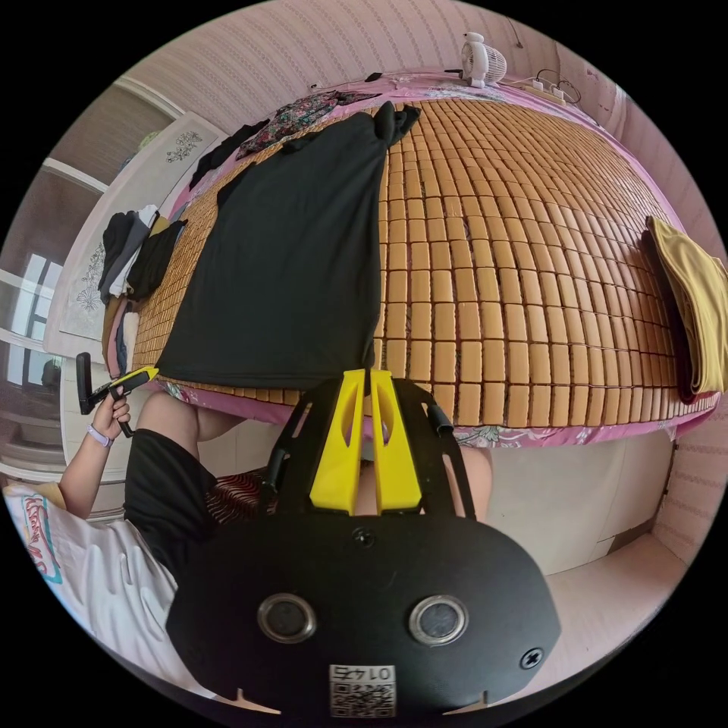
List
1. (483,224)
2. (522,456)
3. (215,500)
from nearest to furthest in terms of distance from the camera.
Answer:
1. (483,224)
2. (215,500)
3. (522,456)

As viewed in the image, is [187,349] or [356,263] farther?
[187,349]

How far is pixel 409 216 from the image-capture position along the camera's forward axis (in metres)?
0.256

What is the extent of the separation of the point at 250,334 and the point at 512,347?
370 mm

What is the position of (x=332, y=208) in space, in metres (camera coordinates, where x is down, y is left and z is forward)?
(-0.281, 0.053, 0.302)

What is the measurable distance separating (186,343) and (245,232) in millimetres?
291

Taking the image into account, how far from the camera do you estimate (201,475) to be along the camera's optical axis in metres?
0.406

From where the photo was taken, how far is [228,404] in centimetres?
34.9

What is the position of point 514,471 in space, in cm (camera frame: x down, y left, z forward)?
(39.4, -60.3, 66.4)

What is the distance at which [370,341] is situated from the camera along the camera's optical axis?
9.62 inches

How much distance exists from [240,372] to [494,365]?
0.363 metres

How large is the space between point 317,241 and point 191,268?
0.482 m

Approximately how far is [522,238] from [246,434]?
1369 mm

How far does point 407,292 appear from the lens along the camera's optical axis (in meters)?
0.244

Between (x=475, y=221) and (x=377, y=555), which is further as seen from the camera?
(x=475, y=221)

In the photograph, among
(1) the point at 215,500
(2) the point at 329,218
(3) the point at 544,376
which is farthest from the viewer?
(1) the point at 215,500

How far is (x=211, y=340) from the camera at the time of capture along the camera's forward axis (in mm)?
356

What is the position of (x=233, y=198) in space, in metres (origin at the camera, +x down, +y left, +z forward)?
(-0.528, 0.395, 0.443)

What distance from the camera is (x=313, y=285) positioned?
0.949ft

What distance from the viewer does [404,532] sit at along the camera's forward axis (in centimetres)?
4.5

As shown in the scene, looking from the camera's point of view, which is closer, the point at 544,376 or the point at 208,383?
the point at 544,376

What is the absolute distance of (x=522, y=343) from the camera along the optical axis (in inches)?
7.52

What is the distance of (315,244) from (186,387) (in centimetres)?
42.7
